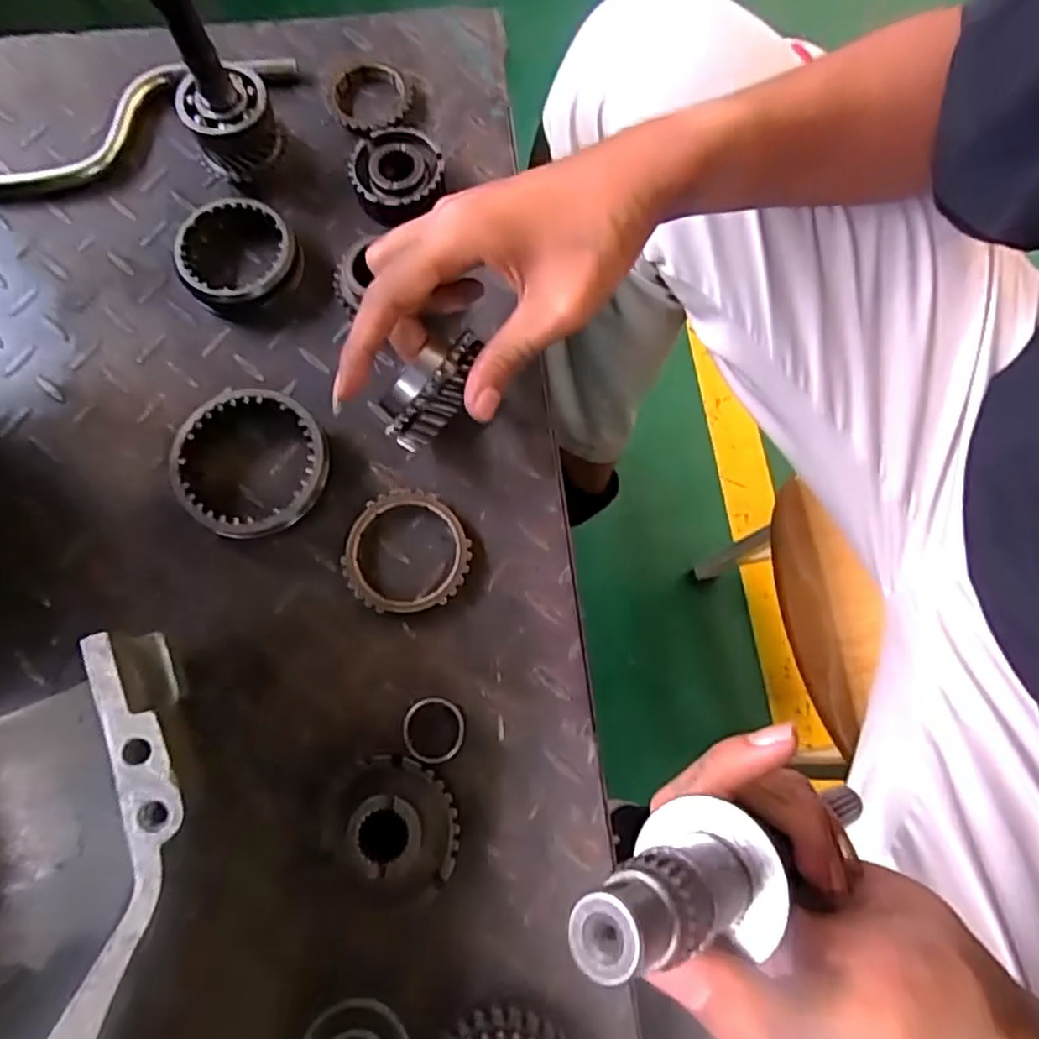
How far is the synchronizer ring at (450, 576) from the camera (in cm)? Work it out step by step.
Endpoints: (342, 553), (473, 553)
True size ≈ 7.0 cm
Size in pixels = 473 − 342 = 131 px
Focal length ≈ 660 px
Distance = focal length × true size ÷ size in pixels = 660 × 7.0 ÷ 131 = 35.3 cm
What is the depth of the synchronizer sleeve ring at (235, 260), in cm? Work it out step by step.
Endpoints: (172, 253), (299, 253)
True size ≈ 7.5 cm
Size in pixels = 299 − 172 = 127 px
Distance = focal length × true size ÷ size in pixels = 660 × 7.5 ÷ 127 = 39.0 cm
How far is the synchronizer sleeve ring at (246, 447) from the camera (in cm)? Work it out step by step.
Endpoints: (168, 463), (329, 463)
True size ≈ 8.8 cm
Size in pixels = 329 − 168 = 161 px
Distance = focal length × true size ÷ size in pixels = 660 × 8.8 ÷ 161 = 36.1 cm
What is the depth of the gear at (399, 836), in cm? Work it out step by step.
Endpoints: (390, 755), (390, 900)
True size ≈ 6.9 cm
Size in pixels = 900 − 755 = 145 px
Distance = focal length × true size ÷ size in pixels = 660 × 6.9 ÷ 145 = 31.4 cm
